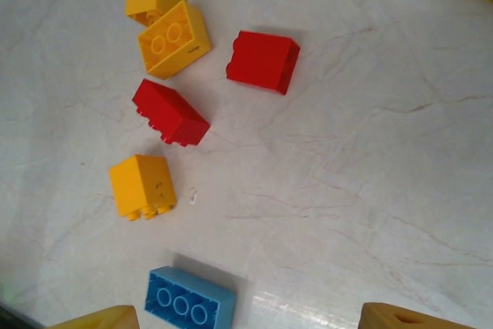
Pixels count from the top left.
Would a rightward swipe starting at the red lego located at 264,58, as seen by the camera, head toward the yellow lego located at 140,180?
A: yes
B: no
B

If this photo were flipped vertically, top to bottom, would the yellow lego located at 140,180 be on the right or left side of the red lego located at 264,58?
A: right
B: left
B

A horizontal line sweeps up the photo from the bottom edge. Which of the red lego located at 264,58 or the blue lego located at 187,301 does it touch first?
A: the red lego
B: the blue lego
B

